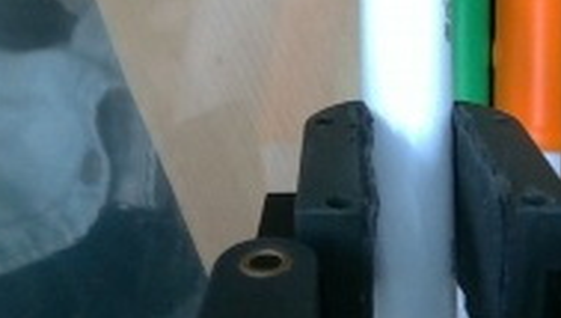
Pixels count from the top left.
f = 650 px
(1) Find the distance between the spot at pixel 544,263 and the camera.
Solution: 0.070 m
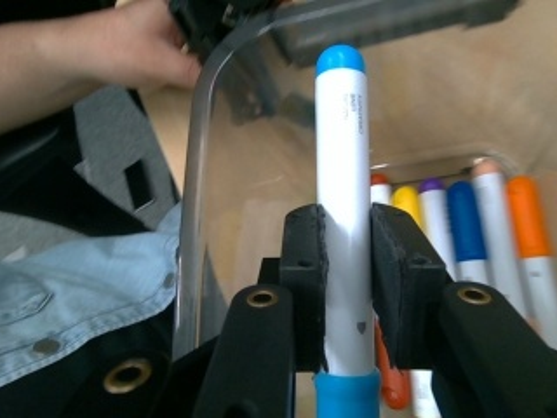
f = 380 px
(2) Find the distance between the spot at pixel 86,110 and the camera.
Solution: 1.345 m
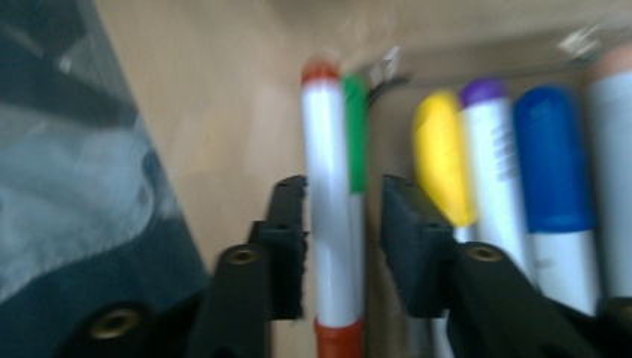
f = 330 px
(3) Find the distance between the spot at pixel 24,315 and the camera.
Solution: 0.190 m
